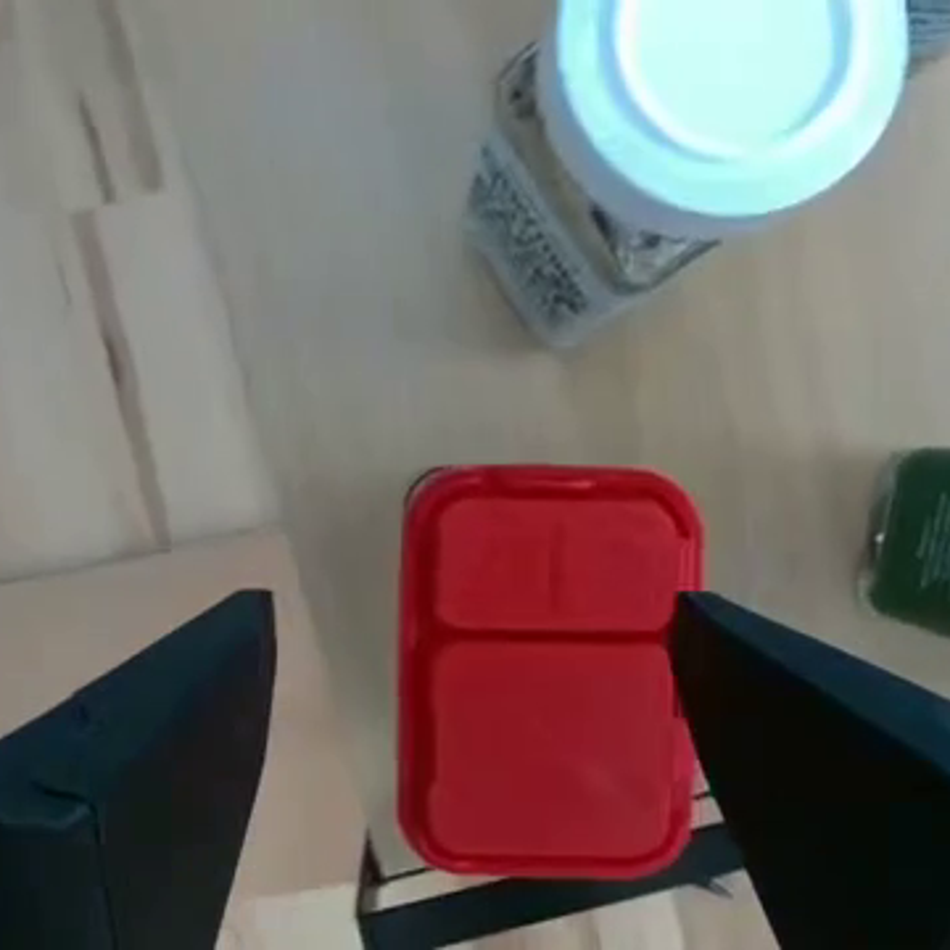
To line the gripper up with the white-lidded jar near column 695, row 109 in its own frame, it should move 2.7 centimeters right and 6.2 centimeters up.
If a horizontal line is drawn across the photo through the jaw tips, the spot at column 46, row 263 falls above it.
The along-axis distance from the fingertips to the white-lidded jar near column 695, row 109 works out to 2.2 centimeters.
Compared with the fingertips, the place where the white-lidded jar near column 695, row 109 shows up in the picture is higher.
